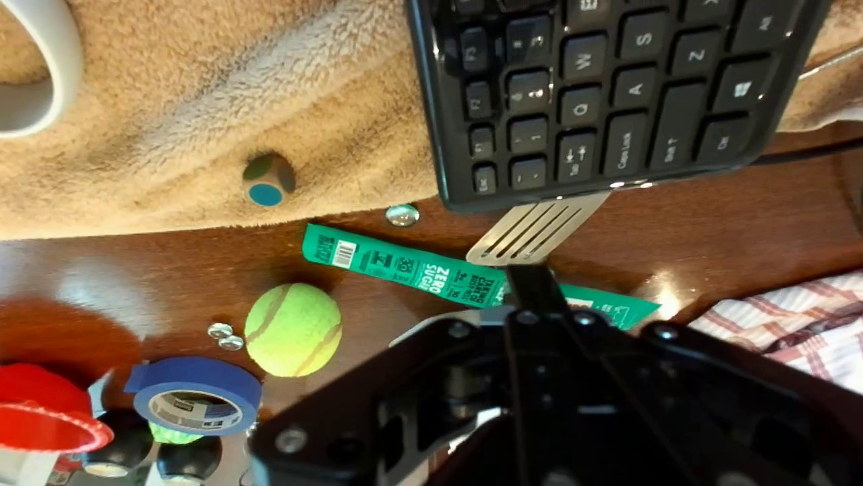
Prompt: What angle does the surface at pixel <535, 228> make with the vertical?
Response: About 66 degrees

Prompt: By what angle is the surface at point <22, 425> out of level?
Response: About 50 degrees

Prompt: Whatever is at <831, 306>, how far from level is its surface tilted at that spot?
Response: About 2 degrees

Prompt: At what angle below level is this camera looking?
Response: About 38 degrees

